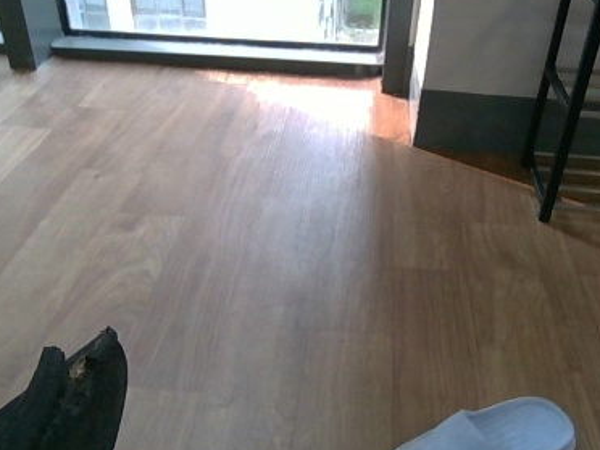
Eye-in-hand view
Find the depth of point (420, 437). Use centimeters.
From the viewpoint of this photo, point (420, 437) is 65.0 centimeters away.
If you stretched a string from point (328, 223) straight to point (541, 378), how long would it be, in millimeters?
Point (328, 223) and point (541, 378) are 399 millimeters apart.
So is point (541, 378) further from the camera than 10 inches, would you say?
Yes
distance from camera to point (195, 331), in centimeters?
In camera coordinates, point (195, 331) has a depth of 81.5 centimeters.
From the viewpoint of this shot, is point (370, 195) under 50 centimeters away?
No
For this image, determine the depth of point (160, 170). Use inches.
Point (160, 170) is at a depth of 45.4 inches.
